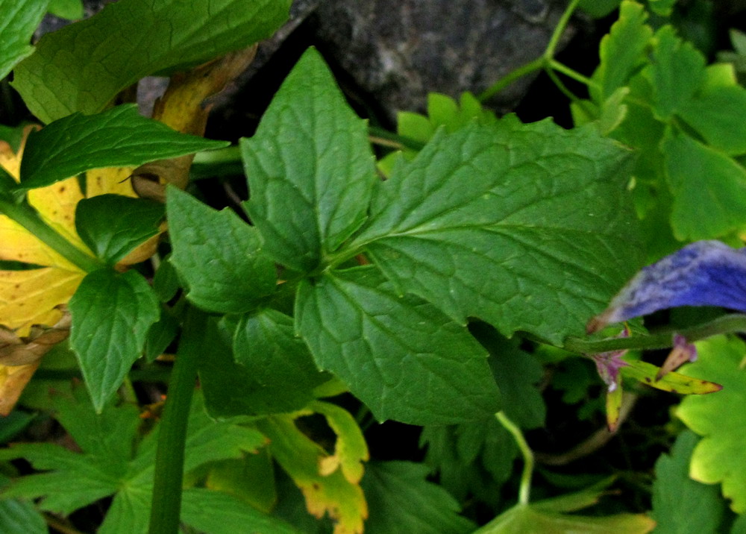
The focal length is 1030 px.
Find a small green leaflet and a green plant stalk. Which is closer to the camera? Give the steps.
Small green leaflet: pixel (308, 169), depth ~ 19.7 cm
Green plant stalk: pixel (525, 454), depth ~ 27.4 cm
Compare the depths: 19.7 < 27.4
Answer: small green leaflet
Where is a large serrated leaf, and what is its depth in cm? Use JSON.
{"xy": [509, 227], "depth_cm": 19.3}
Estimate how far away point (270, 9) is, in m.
0.21
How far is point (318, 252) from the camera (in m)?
0.20
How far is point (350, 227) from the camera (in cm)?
19.5
